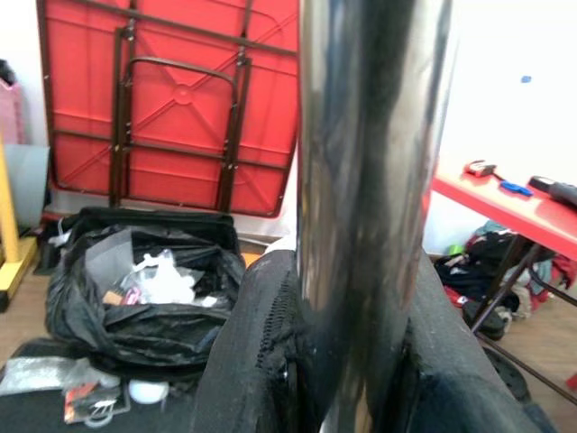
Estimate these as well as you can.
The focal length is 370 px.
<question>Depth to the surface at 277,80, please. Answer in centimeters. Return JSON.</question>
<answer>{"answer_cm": 125.8}</answer>
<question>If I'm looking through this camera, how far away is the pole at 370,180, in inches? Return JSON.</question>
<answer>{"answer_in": 2.1}</answer>
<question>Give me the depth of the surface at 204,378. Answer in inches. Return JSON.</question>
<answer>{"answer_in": 2.4}</answer>
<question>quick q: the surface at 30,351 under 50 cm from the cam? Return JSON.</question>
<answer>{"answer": false}</answer>
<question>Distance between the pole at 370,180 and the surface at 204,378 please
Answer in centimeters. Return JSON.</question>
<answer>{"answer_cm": 4.2}</answer>
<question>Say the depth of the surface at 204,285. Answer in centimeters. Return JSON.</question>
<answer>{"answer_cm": 108.2}</answer>
